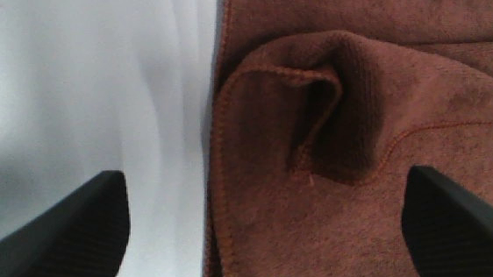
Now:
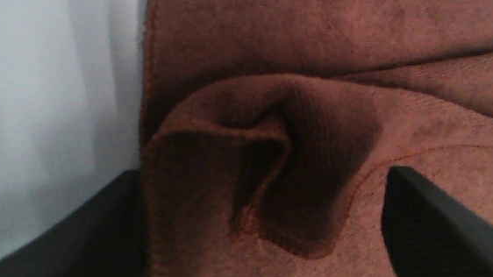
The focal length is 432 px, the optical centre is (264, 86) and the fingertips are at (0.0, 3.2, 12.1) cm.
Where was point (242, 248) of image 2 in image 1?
[296, 184]
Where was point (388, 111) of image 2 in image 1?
[425, 69]
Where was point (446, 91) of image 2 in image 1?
[481, 70]
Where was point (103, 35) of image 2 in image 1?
out of view
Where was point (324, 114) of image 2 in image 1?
[369, 62]
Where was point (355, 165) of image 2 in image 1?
[396, 109]
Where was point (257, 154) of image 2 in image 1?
[311, 101]
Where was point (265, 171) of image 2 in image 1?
[318, 115]
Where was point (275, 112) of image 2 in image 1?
[328, 62]
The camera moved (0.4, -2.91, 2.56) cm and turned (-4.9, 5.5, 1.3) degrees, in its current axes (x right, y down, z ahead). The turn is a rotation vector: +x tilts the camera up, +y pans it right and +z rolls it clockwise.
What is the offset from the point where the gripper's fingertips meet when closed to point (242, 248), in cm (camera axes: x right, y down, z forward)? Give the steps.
Match in image 1: (296, 184)
Lens distortion: small
Without the rotation = (296, 184) rotated by (4.9, -5.5, -1.3) degrees = (256, 145)
Disparity in y = 145 - 248 = -103 px
Pixels from centre = 145 - 86 = 59 px
Depth = (focal length * move down - pixels from centre * move ahead) / disparity = (432 * (-2.91) - 59 * 2.56) / (-103) = (-1257.12 - 151.04) / (-103) = -1408.16 / (-103) = 13.7 cm
Right of the camera = (x - centre x) * depth / focal length = (242 - 264) * 13.7 / 432 = -0.7 cm
Down from the camera = (y - centre y) * depth / focal length = (248 - 86) * 13.7 / 432 = 5.1 cm
Offset = (right, down, depth) - fingertips = (-0.7, 5.1, 13.7) - (0.0, 3.2, 12.1) = (-0.7, 1.9, 1.6) cm
Between the fingers? no
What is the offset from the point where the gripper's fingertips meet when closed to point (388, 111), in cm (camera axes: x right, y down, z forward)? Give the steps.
Match in image 1: (425, 69)
Lens distortion: small
Without the rotation = (425, 69) rotated by (4.9, -5.5, -1.3) degrees = (379, 30)
Disparity in y = 30 - 111 = -81 px
Pixels from centre = 30 - 86 = -56 px
Depth = (focal length * move down - pixels from centre * move ahead) / disparity = (432 * (-2.91) - (-56) * 2.56) / (-81) = (-1257.12 - (-143.36)) / (-81) = -1113.76 / (-81) = 13.8 cm
Right of the camera = (x - centre x) * depth / focal length = (388 - 264) * 13.8 / 432 = 4.0 cm
Down from the camera = (y - centre y) * depth / focal length = (111 - 86) * 13.8 / 432 = 0.8 cm
Offset = (right, down, depth) - fingertips = (4.0, 0.8, 13.8) - (0.0, 3.2, 12.1) = (4.0, -2.4, 1.7) cm
Between the fingers? no
